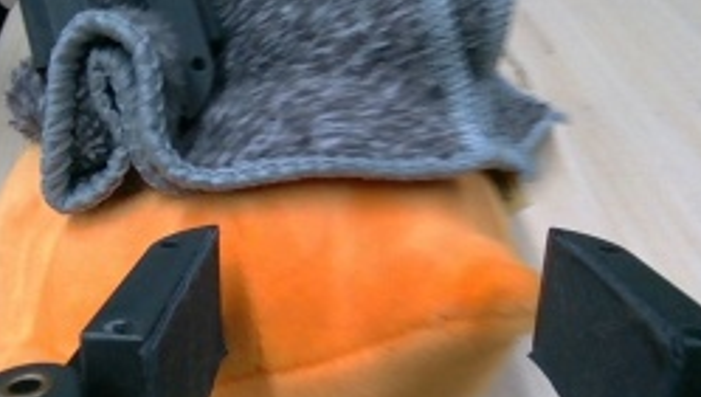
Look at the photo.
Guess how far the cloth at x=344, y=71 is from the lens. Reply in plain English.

Close to 12.9 cm.

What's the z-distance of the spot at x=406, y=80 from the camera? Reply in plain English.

It's 12.9 cm away.

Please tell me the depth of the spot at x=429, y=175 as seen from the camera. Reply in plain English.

Looks like 12.0 cm.

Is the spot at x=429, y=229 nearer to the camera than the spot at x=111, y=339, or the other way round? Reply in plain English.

The spot at x=111, y=339 is closer.

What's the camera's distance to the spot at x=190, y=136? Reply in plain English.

That's 11.9 cm.

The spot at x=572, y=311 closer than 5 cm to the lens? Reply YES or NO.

NO

